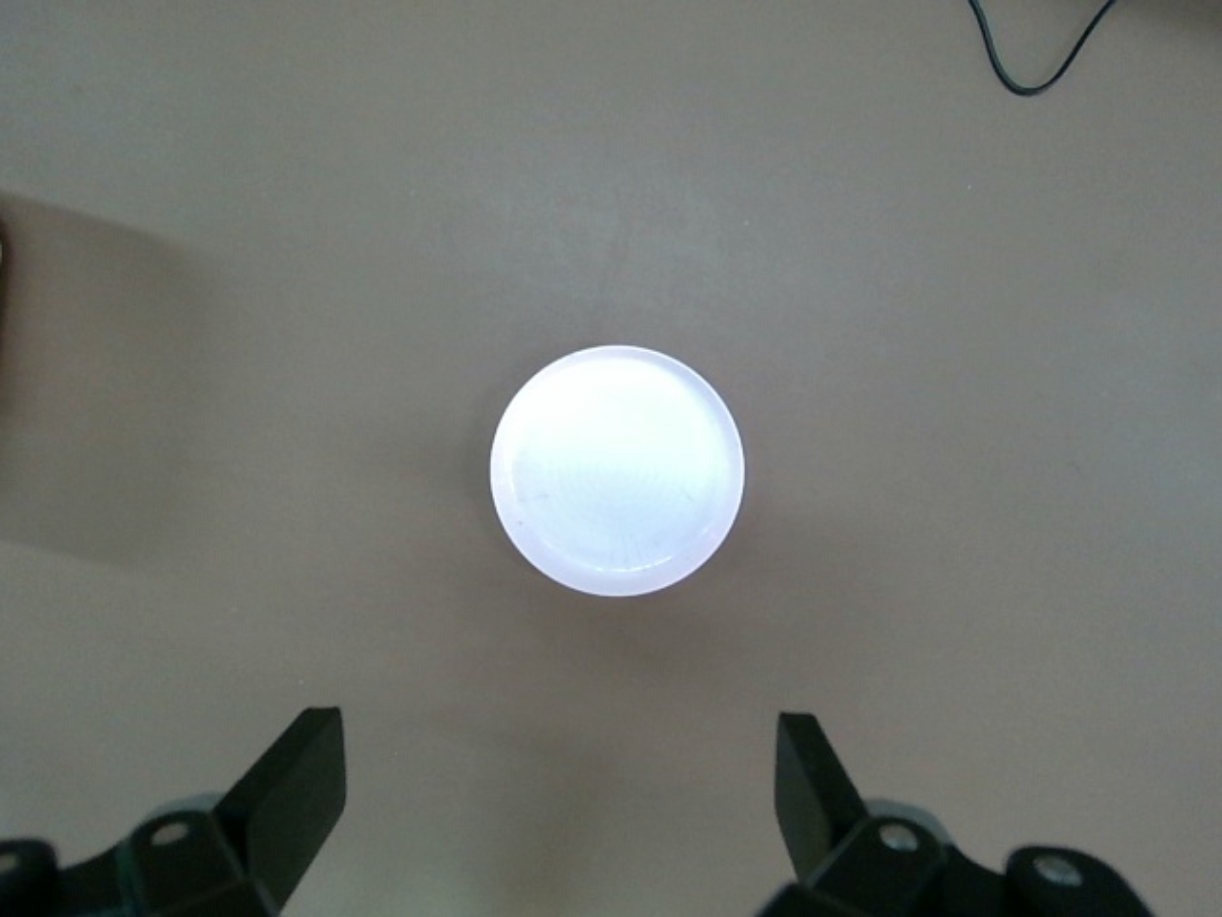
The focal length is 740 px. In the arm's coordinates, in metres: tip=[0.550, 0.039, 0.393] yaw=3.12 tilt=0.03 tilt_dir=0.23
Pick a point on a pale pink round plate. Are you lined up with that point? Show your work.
Pale pink round plate: pixel (615, 469)
Where the gripper would land: (611, 478)
Gap right in the image ~ 0.004 m
Gap up in the image ~ 0.006 m
Image right, in the arm's axes = (cos(yaw), sin(yaw)) = (cos(3.12), sin(3.12)) = (-1.000, 0.022)
Image up, in the arm's axes = (-sin(yaw), cos(yaw)) = (-0.022, -1.000)
Move = gap right * image right + gap up * image up = 0.004 * (-1.000, 0.022) + 0.006 * (-0.022, -1.000) = (-0.004, -0.006) m
Target = tip + move = (0.550, 0.039) + (-0.004, -0.006) = (0.546, 0.033) m
Distance to move = sqrt((-0.004)**2 + (-0.006)**2) = 0.007 m
Lined up (within 0.02 m)? 0.007 < 0.02, so yes
